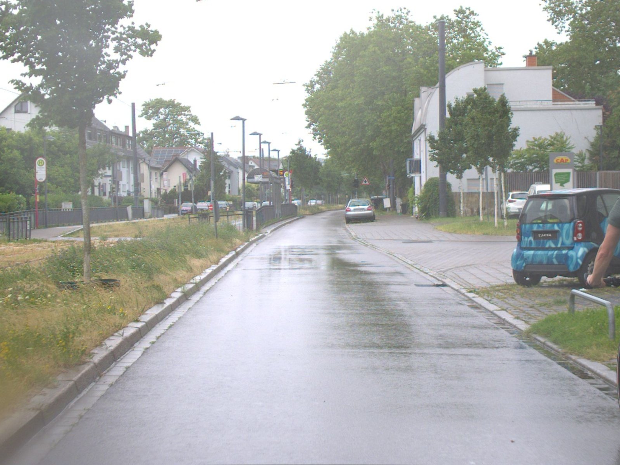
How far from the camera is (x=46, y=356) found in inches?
439

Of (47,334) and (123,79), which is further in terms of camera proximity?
(123,79)

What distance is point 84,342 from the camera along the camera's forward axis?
454 inches

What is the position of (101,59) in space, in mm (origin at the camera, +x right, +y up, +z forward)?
(-2772, 2278, 17602)

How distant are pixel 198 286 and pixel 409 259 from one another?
1228 cm

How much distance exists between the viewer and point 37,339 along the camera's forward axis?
1153 centimetres

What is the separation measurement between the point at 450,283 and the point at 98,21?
830 cm

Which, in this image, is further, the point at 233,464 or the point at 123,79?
the point at 123,79

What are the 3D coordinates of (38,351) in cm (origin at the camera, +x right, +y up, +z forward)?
(-209, -91, 1019)

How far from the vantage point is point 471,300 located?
19209 mm

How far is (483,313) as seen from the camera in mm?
17620

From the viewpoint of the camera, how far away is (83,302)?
48.3 feet

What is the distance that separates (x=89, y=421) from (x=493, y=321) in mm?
8457

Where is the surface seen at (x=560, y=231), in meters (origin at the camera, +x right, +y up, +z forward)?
(3.90, 0.02, 20.68)

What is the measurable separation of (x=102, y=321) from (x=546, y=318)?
5.66 metres

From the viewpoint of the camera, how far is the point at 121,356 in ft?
38.6

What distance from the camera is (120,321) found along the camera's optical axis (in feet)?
45.5

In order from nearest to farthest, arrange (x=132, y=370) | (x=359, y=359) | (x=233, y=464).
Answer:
(x=233, y=464) < (x=132, y=370) < (x=359, y=359)

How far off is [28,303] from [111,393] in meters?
6.05

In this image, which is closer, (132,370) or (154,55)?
(132,370)

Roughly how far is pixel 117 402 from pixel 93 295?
6660mm

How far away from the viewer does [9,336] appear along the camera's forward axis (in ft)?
39.0

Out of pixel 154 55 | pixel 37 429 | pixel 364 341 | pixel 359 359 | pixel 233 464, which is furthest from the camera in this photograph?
pixel 154 55
